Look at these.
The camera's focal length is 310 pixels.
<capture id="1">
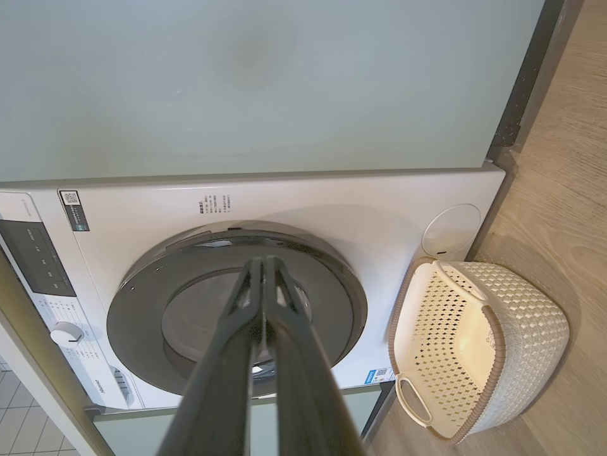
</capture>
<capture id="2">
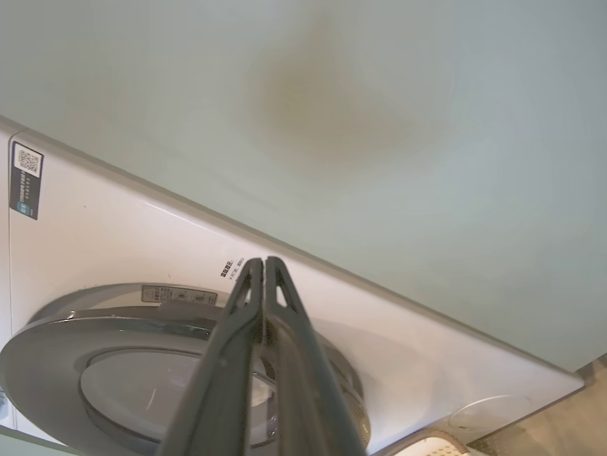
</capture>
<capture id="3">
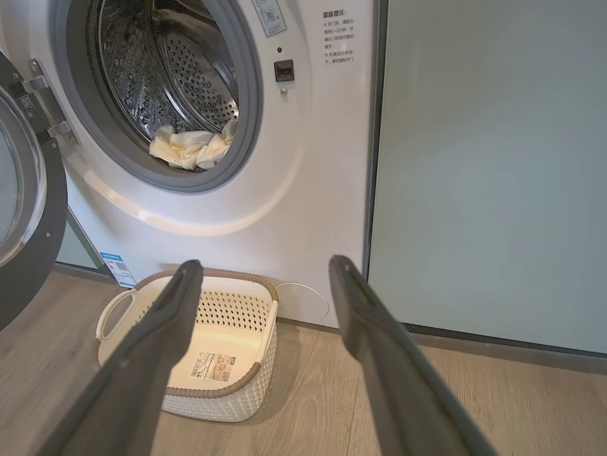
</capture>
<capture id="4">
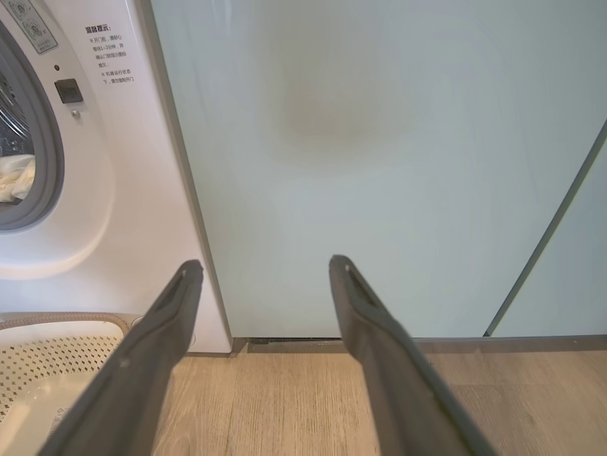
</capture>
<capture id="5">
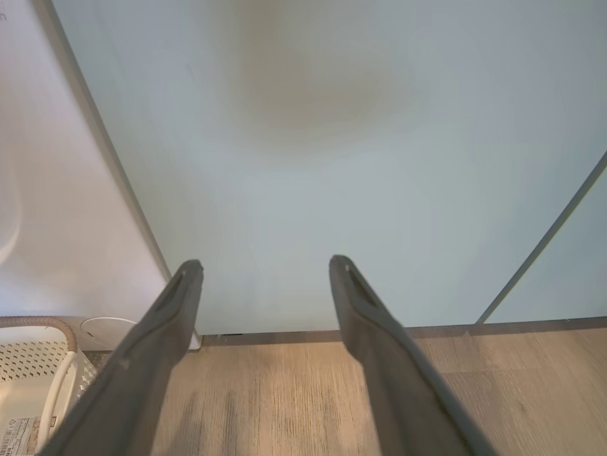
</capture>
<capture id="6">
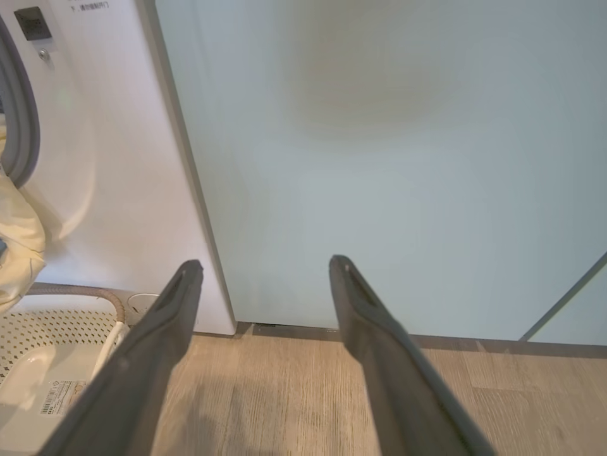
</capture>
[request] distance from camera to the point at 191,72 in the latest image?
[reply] 21.8 cm
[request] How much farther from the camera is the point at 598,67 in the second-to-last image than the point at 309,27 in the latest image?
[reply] 3.1 cm
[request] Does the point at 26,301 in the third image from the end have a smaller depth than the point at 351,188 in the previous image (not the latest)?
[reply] No
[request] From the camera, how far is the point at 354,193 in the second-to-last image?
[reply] 28.5 cm
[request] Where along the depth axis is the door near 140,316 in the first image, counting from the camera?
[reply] 50.2 cm
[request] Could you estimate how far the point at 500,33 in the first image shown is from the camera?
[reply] 41.2 cm
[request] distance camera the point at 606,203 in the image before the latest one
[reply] 33.4 cm
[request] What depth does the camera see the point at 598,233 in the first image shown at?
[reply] 43.4 cm
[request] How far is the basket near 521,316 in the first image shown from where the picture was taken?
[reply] 44.3 cm
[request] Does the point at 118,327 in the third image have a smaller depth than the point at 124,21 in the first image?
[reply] No
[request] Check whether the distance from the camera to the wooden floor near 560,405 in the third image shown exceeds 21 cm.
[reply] Yes
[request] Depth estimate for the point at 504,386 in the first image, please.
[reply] 44.4 cm
